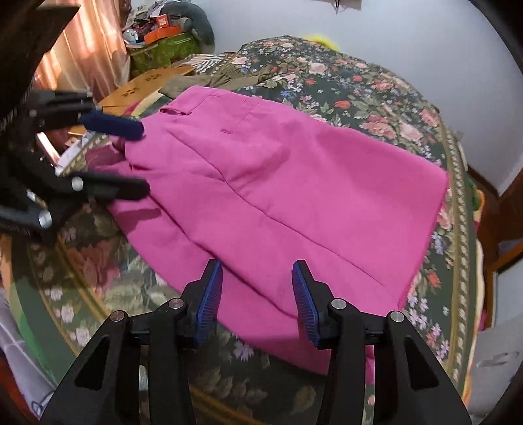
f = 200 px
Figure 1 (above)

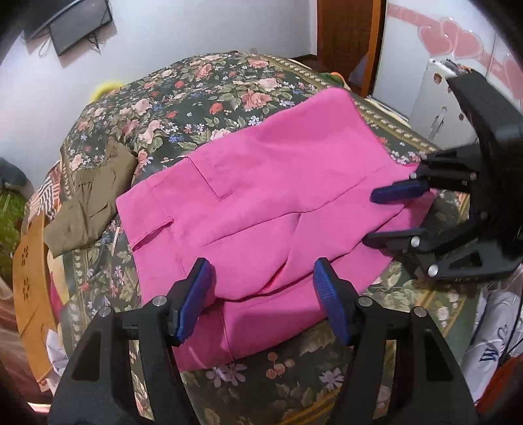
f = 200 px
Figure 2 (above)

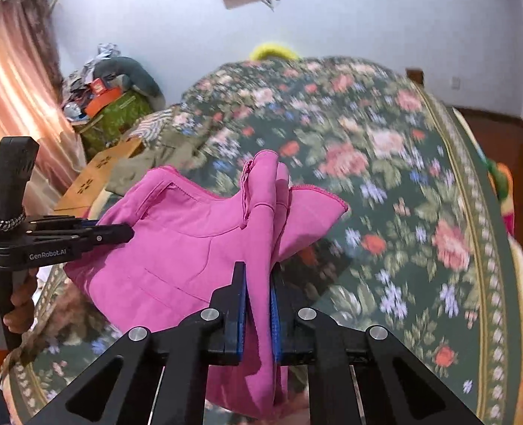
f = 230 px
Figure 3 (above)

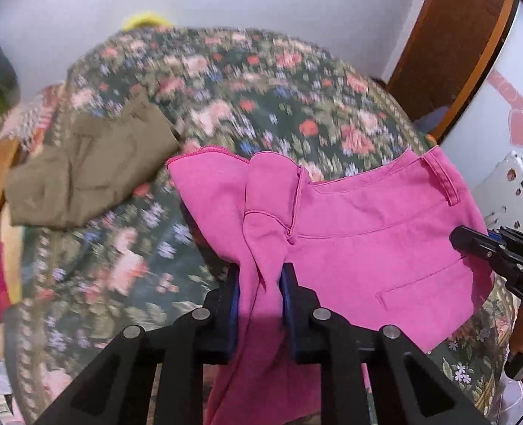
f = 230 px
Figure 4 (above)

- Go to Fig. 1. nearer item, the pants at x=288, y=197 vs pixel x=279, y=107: The pants at x=288, y=197
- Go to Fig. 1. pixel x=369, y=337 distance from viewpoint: 0.060 meters
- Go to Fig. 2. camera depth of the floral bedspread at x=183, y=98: 0.346 meters
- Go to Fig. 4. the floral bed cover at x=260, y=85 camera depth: 0.332 meters
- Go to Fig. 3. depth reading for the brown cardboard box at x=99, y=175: 0.665 meters
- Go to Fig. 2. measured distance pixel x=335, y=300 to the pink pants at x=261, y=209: 0.099 meters
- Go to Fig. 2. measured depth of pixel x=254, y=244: 0.138 meters
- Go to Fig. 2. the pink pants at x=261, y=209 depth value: 0.162 meters
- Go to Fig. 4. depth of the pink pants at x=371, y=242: 0.146 meters
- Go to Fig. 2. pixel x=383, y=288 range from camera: 0.120 meters
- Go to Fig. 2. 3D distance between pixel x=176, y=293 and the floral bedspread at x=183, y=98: 0.398 meters
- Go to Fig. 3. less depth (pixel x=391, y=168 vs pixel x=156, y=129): Pixel x=391, y=168
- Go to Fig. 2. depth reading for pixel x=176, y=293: 0.081 meters
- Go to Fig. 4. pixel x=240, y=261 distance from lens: 0.107 meters
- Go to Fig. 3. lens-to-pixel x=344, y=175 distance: 0.252 meters
